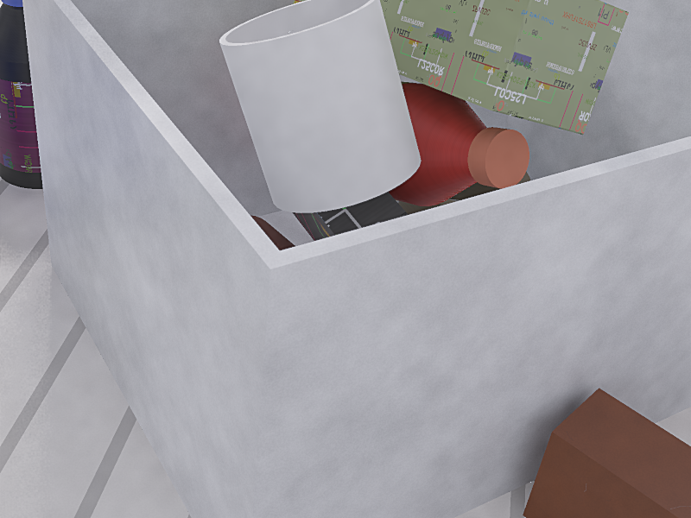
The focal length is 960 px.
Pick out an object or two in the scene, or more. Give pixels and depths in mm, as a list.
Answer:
- mug (323, 103): 428 mm

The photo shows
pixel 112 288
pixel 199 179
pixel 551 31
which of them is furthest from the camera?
pixel 112 288

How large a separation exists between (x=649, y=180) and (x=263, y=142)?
0.178m

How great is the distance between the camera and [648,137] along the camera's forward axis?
27.10 inches

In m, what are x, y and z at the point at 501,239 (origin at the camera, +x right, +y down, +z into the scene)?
(0.065, -0.008, 0.401)

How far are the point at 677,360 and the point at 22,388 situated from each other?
389 mm

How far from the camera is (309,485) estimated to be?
434 mm

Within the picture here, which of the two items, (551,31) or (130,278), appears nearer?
(551,31)

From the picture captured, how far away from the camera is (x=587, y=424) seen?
502 millimetres

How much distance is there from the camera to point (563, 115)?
1.539 feet

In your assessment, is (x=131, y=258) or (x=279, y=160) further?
(x=131, y=258)

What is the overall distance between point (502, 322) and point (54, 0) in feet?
0.910

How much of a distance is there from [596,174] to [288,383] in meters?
0.159

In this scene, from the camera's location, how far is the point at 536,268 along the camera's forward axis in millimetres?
428

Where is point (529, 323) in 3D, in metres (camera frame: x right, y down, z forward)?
(0.086, 0.030, 0.452)

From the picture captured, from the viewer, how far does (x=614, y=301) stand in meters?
0.484

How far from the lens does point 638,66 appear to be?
2.228ft

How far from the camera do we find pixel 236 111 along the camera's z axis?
0.661 m
